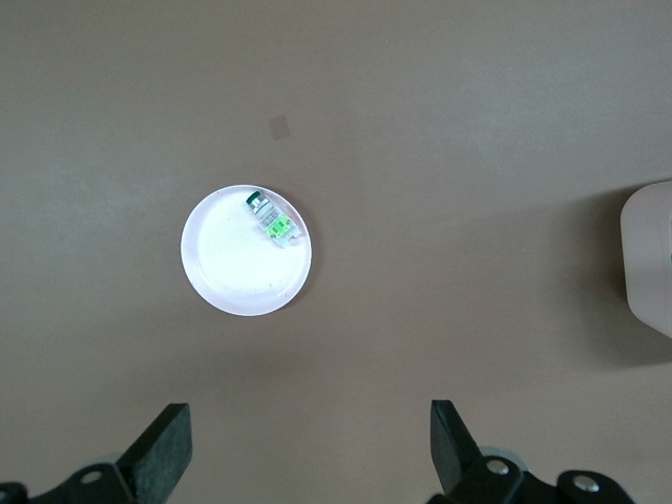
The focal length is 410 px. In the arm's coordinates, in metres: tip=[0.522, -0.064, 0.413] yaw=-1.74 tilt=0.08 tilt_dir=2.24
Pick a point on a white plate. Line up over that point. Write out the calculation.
White plate: pixel (242, 272)
Going straight down, the gripper lands at: (349, 255)
Offset right in the picture ≈ -0.155 m
Offset up in the picture ≈ -0.023 m
Picture right, in the arm's axes = (cos(yaw), sin(yaw)) = (cos(-1.74), sin(-1.74)) = (-0.168, -0.986)
Picture up, in the arm's axes = (-sin(yaw), cos(yaw)) = (0.986, -0.168)
Move = offset right · picture right + offset up · picture up = -0.155 · (-0.168, -0.986) + (-0.023) · (0.986, -0.168) = (0.003, 0.157) m
Goal = tip + move = (0.522, -0.064) + (0.003, 0.157) = (0.525, 0.093) m
Length of the move = √(0.003² + 0.157²) = 0.157 m
Lined up already (within 0.02 m)? 0.157 ≥ 0.02, so no
